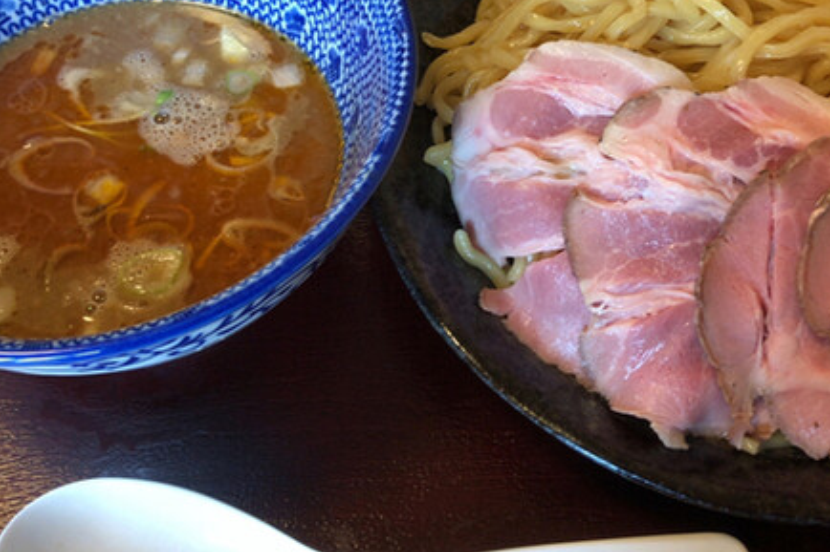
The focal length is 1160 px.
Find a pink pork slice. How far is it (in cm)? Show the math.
Location: (676, 239)
Edge pixels: (622, 411), (733, 86)
Size in the image = √((733 - 622)² + (411 - 86)²) = 343 px
True size ≈ 10.0 cm
Distance = focal length · true size / size in the image = 1160 · 10.0 / 343 = 33.8 cm
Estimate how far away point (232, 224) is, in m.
0.31
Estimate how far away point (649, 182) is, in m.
0.34
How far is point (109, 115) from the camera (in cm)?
33.4
